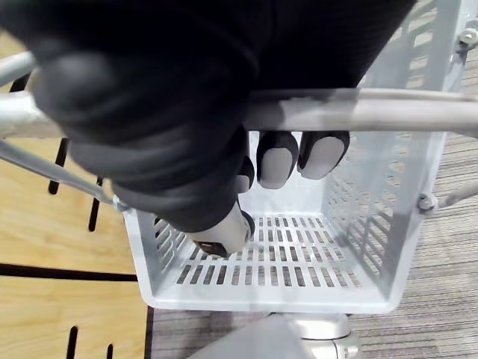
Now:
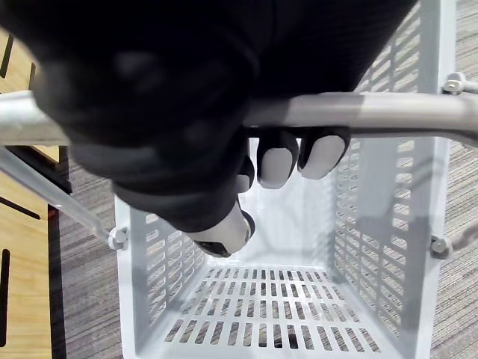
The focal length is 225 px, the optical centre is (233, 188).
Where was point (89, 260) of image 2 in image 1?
hidden
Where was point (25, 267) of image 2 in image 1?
hidden
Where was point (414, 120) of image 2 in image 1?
moved
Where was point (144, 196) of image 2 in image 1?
on the gripper
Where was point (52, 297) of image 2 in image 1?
hidden
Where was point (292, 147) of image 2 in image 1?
on the gripper
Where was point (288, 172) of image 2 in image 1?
on the gripper
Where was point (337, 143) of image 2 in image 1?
on the gripper
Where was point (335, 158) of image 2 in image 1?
on the gripper
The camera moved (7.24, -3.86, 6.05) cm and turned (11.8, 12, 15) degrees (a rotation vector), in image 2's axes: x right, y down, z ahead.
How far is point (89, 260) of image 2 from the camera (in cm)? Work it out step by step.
Same point in image 1: hidden, so can't triangulate
Depth by eye ≈ 61.2 cm
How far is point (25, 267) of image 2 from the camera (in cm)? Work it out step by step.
Same point in image 1: hidden, so can't triangulate
Depth by eye ≈ 53.3 cm
